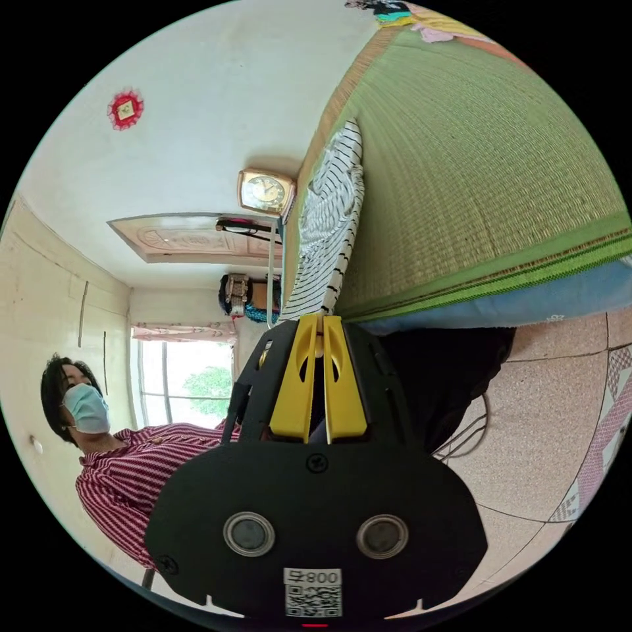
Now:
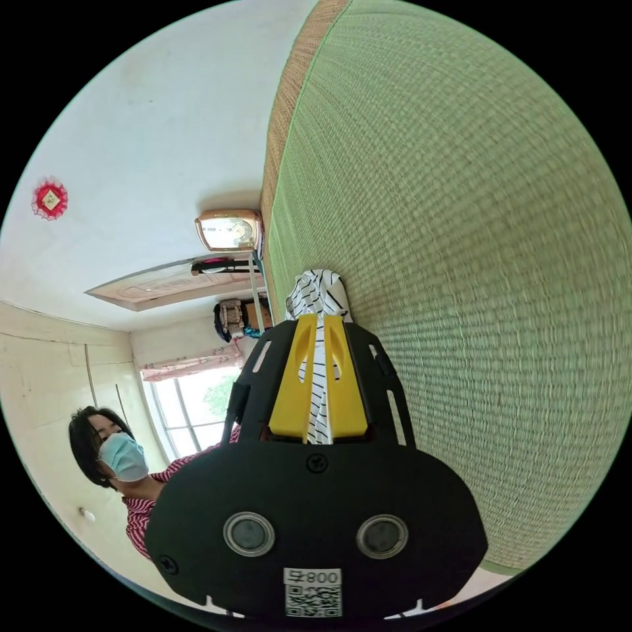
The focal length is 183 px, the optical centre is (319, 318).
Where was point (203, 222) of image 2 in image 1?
[246, 175]
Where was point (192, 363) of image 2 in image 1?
[185, 331]
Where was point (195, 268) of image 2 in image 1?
[219, 224]
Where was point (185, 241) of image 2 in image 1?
[221, 192]
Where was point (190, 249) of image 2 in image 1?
[223, 202]
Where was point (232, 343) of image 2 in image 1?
[230, 320]
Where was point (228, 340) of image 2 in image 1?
[228, 312]
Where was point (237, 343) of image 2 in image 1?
[234, 321]
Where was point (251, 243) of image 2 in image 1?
[279, 209]
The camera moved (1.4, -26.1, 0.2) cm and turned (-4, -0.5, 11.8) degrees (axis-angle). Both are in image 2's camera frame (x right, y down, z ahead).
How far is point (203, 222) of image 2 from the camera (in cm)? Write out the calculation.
Same point in image 1: (246, 175)
Lens distortion: too large to triangulate
Depth ≈ 71.1 cm
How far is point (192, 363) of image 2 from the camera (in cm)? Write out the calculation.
Same point in image 1: (185, 331)
Lens distortion: too large to triangulate
Depth ≈ 240.3 cm
